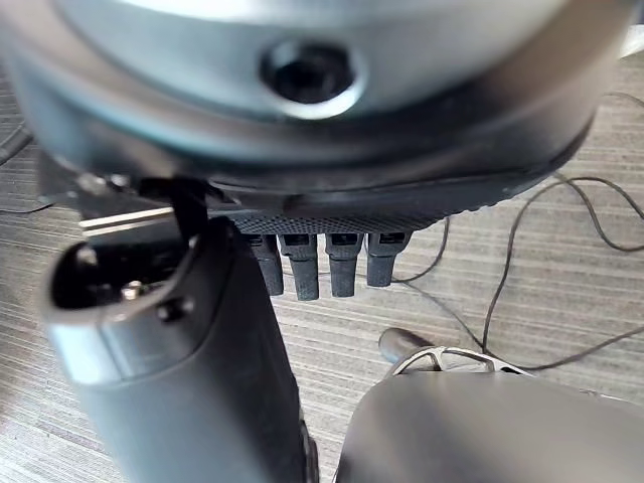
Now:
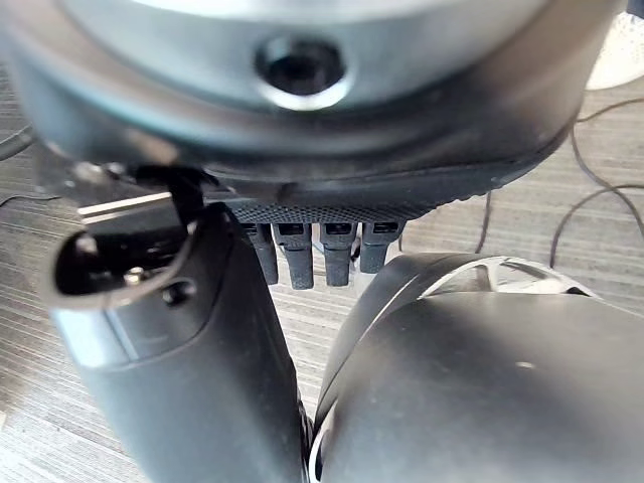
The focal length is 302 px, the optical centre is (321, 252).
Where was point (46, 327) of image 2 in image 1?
[33, 337]
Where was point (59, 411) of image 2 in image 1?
[49, 417]
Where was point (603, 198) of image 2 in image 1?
[558, 190]
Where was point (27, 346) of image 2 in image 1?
[15, 356]
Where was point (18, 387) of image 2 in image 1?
[9, 397]
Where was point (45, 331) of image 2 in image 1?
[32, 341]
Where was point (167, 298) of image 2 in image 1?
moved
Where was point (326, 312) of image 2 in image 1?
[297, 311]
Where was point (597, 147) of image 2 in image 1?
hidden
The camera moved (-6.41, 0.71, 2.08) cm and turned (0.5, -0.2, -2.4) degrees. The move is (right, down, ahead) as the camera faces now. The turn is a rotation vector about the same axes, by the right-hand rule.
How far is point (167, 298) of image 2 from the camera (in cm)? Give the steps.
Match in image 1: it moved, so can't triangulate
Estimated depth ≈ 5.2 cm
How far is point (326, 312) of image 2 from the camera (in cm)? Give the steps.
Match in image 1: (297, 311)
Lens distortion: small
Corrected for the turn = (297, 311) rotated by (-0.5, 0.2, 2.4) degrees = (296, 313)
Shift in x = 296 - 326 = -30 px
Pixels from centre = 296 - 321 = -25 px
Depth = (focal length * move right - pixels from centre * move ahead) / shift = (302 * (-6.41) - (-25) * 2.08) / (-30) = (-1935.82 - (-52)) / (-30) = -1883.82 / (-30) = 62.8 cm
